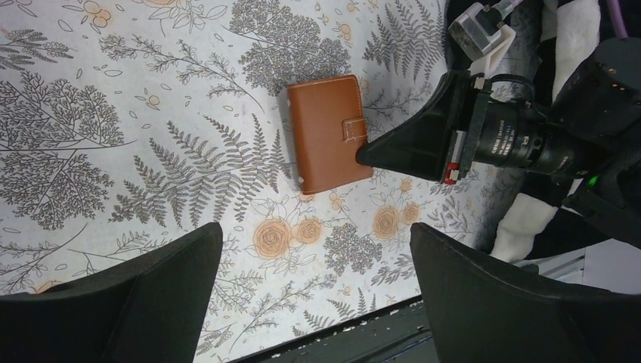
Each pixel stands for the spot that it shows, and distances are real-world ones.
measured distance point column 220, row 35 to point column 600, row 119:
0.305 m
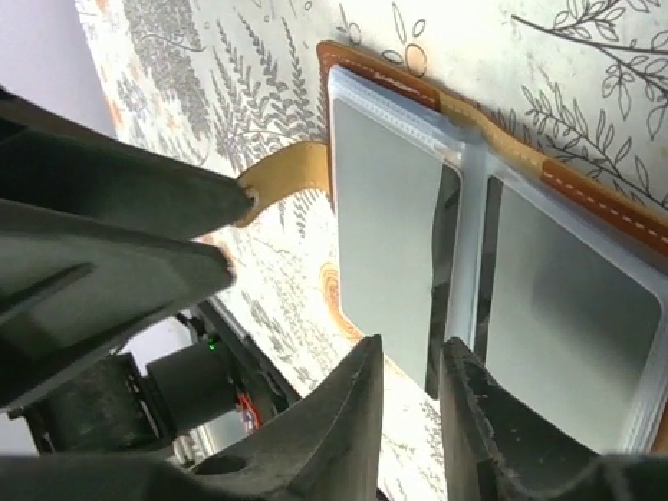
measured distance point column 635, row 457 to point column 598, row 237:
0.097 m
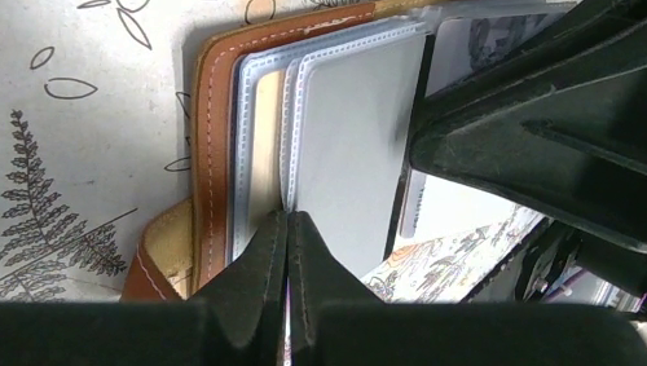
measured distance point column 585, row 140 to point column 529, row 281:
0.279 m
